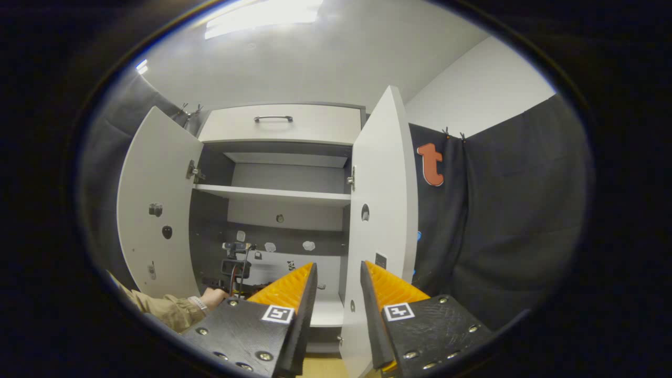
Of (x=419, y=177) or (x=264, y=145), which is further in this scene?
(x=419, y=177)

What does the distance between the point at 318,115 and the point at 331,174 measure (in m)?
0.316

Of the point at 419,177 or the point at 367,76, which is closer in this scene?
the point at 419,177

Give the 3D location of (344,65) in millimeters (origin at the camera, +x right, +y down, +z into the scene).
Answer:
(81, -1596, 1358)

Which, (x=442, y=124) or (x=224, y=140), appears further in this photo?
(x=442, y=124)

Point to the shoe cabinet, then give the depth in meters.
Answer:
(278, 194), 0.396 meters

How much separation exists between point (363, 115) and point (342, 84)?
5.657ft

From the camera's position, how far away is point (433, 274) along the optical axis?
0.708 meters

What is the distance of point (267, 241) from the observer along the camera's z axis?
2.035 ft

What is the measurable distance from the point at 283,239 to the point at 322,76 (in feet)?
6.452

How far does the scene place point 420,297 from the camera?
78 mm

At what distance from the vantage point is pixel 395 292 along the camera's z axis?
90 millimetres

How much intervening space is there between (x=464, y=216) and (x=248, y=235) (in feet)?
3.670

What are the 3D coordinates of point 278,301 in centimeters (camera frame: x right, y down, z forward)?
(-3.6, 7.5, 7.9)

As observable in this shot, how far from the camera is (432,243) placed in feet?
2.399

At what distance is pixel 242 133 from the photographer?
40.2 centimetres

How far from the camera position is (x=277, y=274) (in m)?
0.596

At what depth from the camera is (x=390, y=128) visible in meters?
0.200
